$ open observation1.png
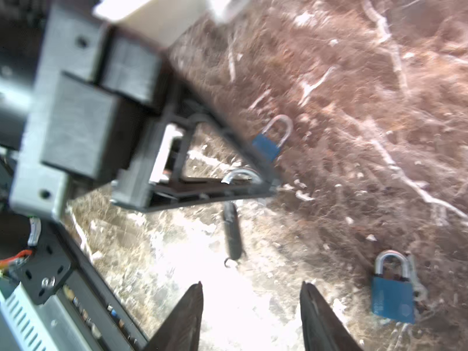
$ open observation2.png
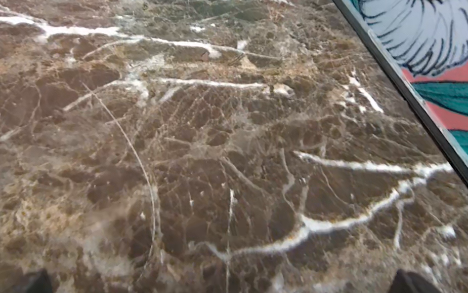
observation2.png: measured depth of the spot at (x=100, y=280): 170 mm
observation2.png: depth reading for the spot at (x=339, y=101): 274 mm
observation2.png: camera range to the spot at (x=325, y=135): 249 mm
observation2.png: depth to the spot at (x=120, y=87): 237 mm
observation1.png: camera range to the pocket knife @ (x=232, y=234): 243 mm
